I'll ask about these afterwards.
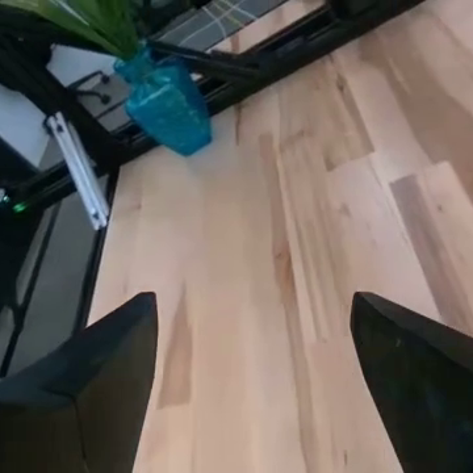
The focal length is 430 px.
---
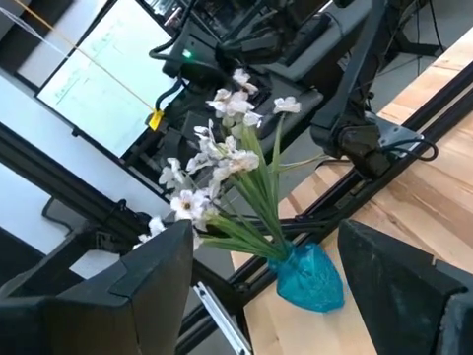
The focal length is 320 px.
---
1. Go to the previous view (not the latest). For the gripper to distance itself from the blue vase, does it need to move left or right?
Right.
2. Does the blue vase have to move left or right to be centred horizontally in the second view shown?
Left.
